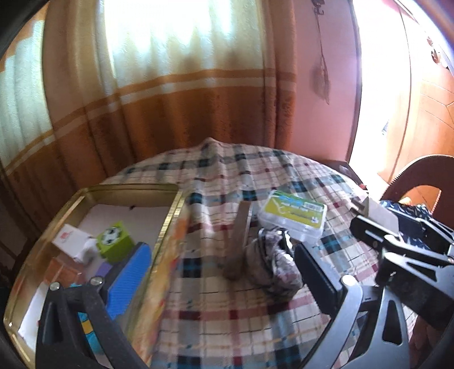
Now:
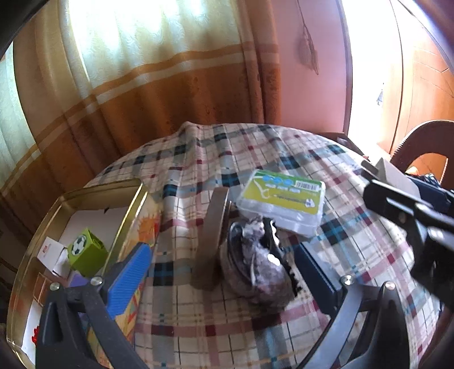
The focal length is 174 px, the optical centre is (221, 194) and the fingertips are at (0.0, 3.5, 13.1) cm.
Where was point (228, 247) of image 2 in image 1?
[257, 246]
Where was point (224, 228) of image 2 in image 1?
[249, 233]
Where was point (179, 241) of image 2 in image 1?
[207, 241]
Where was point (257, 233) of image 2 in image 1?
[276, 238]
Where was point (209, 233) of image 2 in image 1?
[238, 236]
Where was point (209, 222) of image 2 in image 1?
[237, 228]
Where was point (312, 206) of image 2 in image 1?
[316, 222]
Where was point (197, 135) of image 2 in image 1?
[219, 152]
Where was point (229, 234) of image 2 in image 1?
[258, 236]
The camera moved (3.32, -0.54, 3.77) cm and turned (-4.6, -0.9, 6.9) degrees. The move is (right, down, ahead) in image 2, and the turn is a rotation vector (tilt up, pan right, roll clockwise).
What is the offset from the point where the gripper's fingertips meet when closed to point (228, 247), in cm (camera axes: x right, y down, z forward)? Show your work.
In image 1: (257, 246)
Lens distortion: small
Without the rotation = (257, 246) rotated by (4.6, 0.9, -6.9) degrees = (264, 227)
Disparity in x = 264 − 228 = 36 px
Pixels from centre = 264 − 221 = 43 px
Depth = (focal length × move right − pixels from centre × move ahead) ÷ disparity = (174 × 3.32 − 43 × 3.77) ÷ 36 = (577.68 − 162.11) ÷ 36 = 415.57 ÷ 36 = 11.5 cm
Right of the camera ≈ 0.5 cm
Down from the camera ≈ 3.7 cm
Offset = (right, down, depth) − fingertips = (0.5, 3.7, 11.5) − (0.0, 3.5, 13.1) = (0.5, 0.2, -1.6) cm
Would closing now pinch that exact spot? yes
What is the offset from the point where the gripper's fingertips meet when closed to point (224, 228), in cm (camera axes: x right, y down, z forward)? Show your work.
In image 1: (249, 233)
Lens distortion: small
Without the rotation = (249, 233) rotated by (4.6, 0.9, -6.9) degrees = (255, 215)
Disparity in x = 255 − 224 = 31 px
Pixels from centre = 255 − 221 = 34 px
Depth = (focal length × move right − pixels from centre × move ahead) ÷ disparity = (174 × 3.32 − 34 × 3.77) ÷ 31 = (577.68 − 128.18) ÷ 31 = 449.5 ÷ 31 = 14.5 cm
Right of the camera = (x − centre x) × depth ÷ focal length = (224 − 221) × 14.5 ÷ 174 = 0.2 cm
Down from the camera = (y − centre y) × depth ÷ focal length = (228 − 194) × 14.5 ÷ 174 = 2.8 cm
Offset = (right, down, depth) − fingertips = (0.2, 2.8, 14.5) − (0.0, 3.5, 13.1) = (0.2, -0.7, 1.4) cm
Would closing now pinch that exact spot? no
